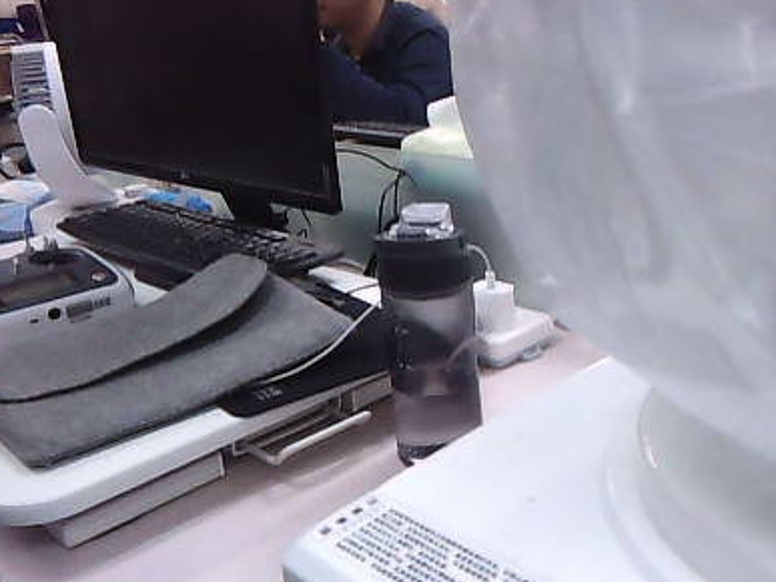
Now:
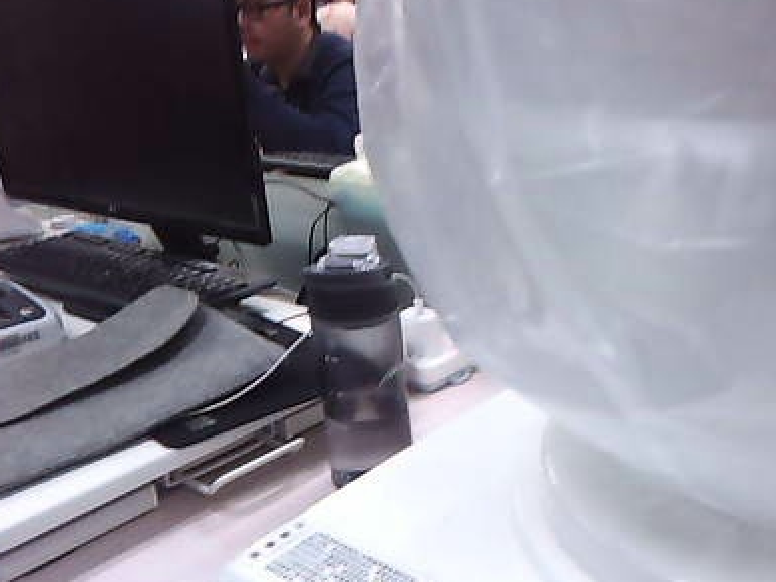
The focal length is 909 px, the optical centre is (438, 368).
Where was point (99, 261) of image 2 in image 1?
[170, 229]
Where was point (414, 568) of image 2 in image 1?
[496, 553]
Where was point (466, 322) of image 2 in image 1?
[564, 284]
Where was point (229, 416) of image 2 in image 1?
[295, 386]
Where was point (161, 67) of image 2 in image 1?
[235, 31]
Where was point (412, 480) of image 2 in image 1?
[492, 457]
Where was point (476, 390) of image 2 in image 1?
[547, 368]
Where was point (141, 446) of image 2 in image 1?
[208, 414]
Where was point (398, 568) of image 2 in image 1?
[478, 552]
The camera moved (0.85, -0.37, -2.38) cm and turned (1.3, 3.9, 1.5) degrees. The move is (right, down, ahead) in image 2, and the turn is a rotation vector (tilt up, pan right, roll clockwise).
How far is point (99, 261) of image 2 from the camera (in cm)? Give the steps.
Match in image 1: (170, 229)
Lens distortion: small
Corrected for the turn = (170, 229) rotated by (-1.3, -3.9, -1.5) degrees = (99, 255)
Shift in y = 255 - 261 = -6 px, too small to triangulate
Depth by eye ≈ 111.5 cm
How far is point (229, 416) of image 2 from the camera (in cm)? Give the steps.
Match in image 1: (295, 386)
Lens distortion: small
Corrected for the turn = (295, 386) rotated by (-1.3, -3.9, -1.5) degrees = (231, 412)
Shift in y = 412 - 416 = -4 px, too small to triangulate
Depth by eye ≈ 75.0 cm
